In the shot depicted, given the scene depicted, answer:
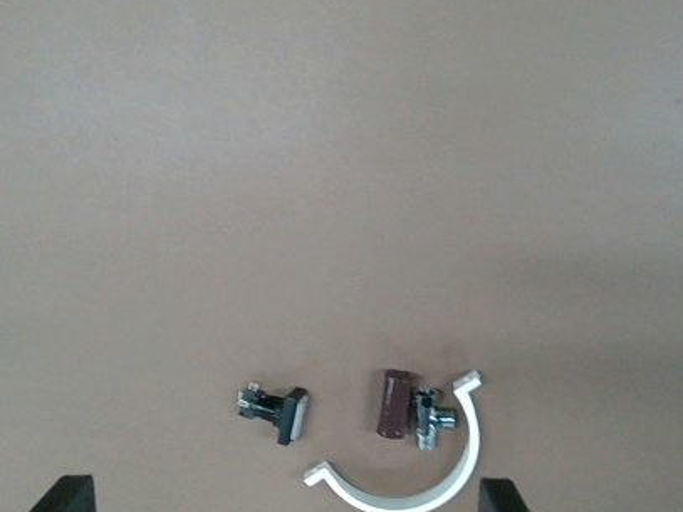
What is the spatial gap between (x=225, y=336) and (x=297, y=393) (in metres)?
0.091

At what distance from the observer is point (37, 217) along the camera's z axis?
64.1 centimetres

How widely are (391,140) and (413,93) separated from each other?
0.153ft

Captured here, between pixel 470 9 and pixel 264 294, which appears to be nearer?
pixel 470 9

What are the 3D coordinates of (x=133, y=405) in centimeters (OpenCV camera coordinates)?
(-21.4, 15.4, 66.0)

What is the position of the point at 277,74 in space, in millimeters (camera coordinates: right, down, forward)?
(-60, -169, 608)

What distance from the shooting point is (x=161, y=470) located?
2.191 ft

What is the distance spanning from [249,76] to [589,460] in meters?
0.494

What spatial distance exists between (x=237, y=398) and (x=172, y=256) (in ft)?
0.517

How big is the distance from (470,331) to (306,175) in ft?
0.711

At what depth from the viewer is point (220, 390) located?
652 mm

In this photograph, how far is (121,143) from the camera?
2.053 ft

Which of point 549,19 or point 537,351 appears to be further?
point 537,351

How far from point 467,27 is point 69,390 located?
1.736ft

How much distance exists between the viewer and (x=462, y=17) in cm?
59.1

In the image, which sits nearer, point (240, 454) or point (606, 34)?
point (606, 34)

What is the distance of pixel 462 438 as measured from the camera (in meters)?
0.640

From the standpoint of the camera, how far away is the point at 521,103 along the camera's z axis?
597mm

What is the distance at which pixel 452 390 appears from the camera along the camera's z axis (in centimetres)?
63.5

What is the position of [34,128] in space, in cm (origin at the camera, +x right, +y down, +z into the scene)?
(-30.1, -12.5, 62.9)

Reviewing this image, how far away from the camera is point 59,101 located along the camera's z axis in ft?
2.048
